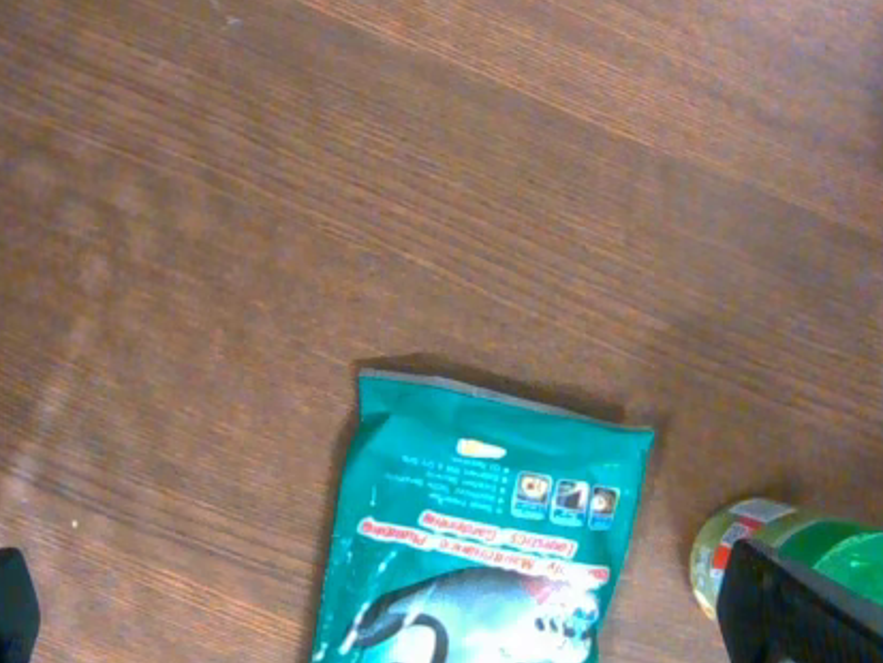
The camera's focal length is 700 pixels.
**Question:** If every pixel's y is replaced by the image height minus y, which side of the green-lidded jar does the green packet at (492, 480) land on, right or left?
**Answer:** Left.

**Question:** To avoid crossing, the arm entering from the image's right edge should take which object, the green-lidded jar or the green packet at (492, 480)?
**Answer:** The green-lidded jar.

